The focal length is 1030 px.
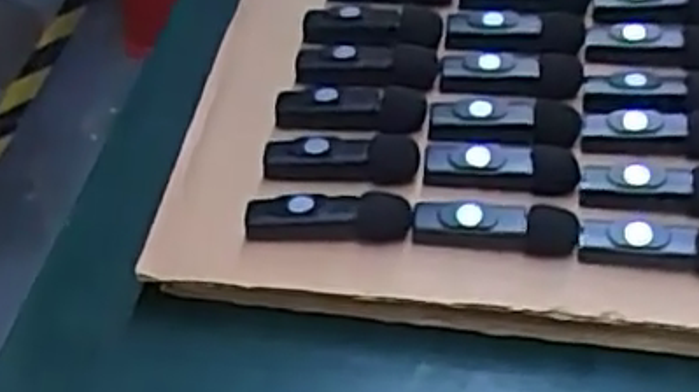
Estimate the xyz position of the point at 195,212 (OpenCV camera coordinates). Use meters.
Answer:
(-0.062, 0.007, 0.421)

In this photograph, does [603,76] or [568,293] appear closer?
[568,293]

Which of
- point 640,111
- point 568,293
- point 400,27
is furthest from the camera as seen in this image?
point 400,27

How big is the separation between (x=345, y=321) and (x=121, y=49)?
1.29 meters

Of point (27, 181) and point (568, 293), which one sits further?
point (27, 181)

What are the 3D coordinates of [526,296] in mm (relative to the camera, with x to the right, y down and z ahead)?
(67, 38, 386)

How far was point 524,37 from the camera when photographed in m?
0.47

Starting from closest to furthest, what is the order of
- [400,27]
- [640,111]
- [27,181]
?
[640,111], [400,27], [27,181]

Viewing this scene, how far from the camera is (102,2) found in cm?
169.6

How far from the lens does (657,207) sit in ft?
1.33

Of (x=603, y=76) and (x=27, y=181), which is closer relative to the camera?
(x=603, y=76)

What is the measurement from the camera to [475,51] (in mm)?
468

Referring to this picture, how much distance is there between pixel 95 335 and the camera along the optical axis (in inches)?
16.16

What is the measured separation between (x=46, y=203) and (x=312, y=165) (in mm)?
1099

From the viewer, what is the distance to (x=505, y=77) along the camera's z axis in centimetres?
45.8

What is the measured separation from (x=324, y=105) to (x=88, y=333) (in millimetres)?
136

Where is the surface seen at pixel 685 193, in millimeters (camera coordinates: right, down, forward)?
(134, -1, 403)

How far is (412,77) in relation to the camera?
467 mm

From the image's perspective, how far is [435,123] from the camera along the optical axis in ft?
1.44

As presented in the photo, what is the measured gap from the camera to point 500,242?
1.311ft

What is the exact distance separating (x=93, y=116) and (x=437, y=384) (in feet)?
4.02

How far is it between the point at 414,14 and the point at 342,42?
0.129ft
